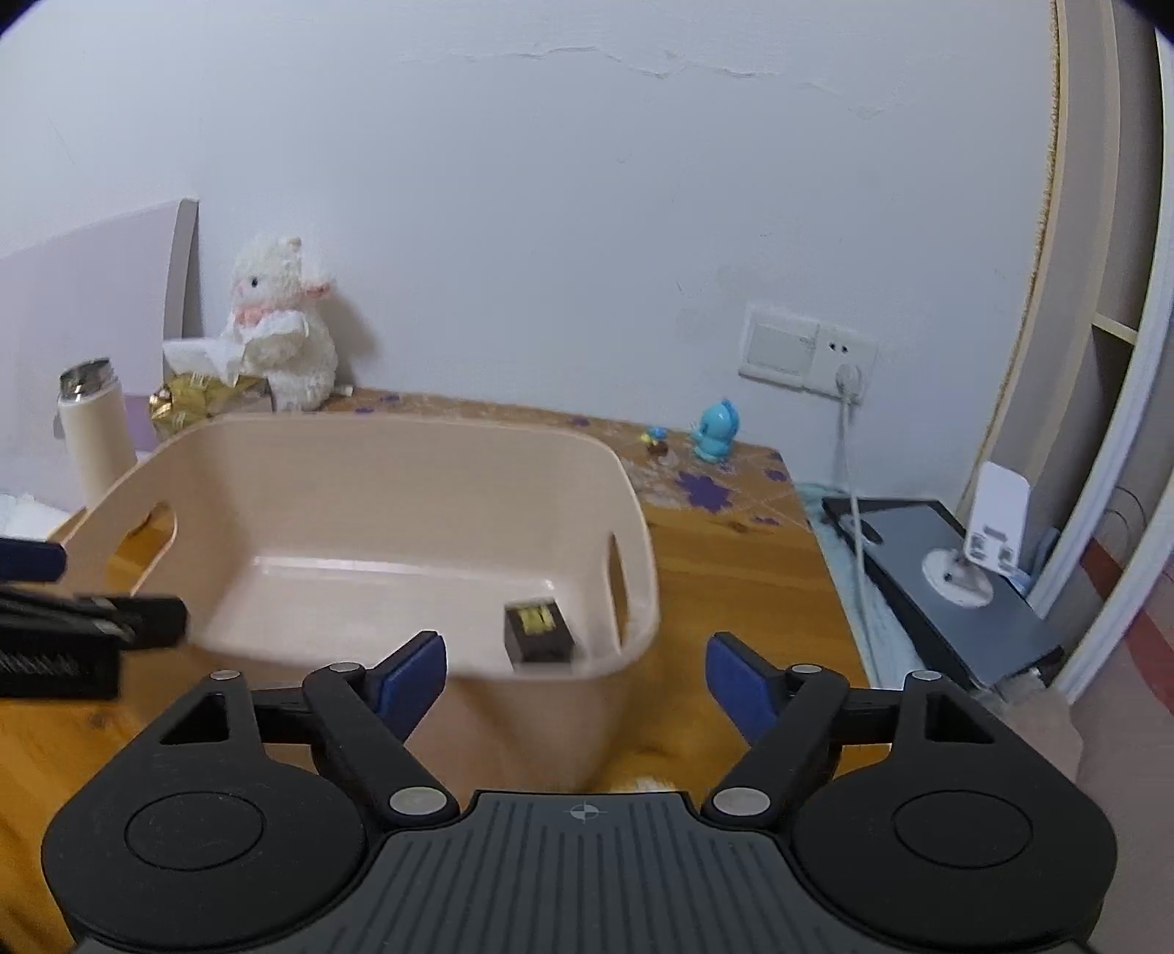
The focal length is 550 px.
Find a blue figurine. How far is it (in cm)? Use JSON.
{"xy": [715, 432], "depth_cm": 59.4}
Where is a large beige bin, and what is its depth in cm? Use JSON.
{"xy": [328, 538], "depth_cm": 36.7}
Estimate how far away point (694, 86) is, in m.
0.46
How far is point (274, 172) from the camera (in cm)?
53.8
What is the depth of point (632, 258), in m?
0.58
